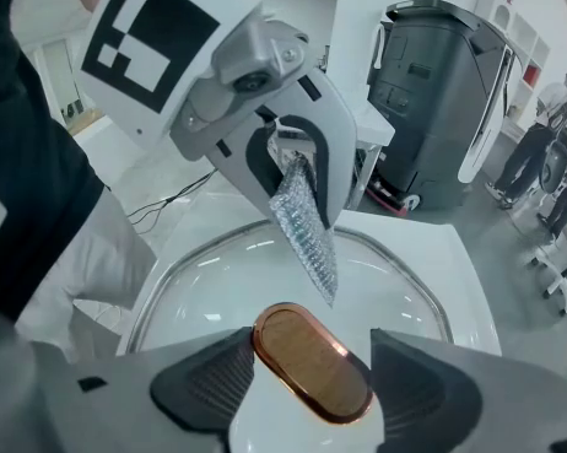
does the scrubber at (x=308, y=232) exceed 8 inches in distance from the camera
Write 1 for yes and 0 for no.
0

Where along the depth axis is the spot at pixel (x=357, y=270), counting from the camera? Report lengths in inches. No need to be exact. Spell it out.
seven inches

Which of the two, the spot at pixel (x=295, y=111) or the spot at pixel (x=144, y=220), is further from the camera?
the spot at pixel (x=144, y=220)

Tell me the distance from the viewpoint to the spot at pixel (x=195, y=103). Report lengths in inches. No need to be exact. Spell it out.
four inches

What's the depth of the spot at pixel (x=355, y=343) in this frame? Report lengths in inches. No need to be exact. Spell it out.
six inches

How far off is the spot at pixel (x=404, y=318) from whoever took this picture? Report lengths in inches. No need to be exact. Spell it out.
six inches

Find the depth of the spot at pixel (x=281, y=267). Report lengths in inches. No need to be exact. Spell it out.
eight inches

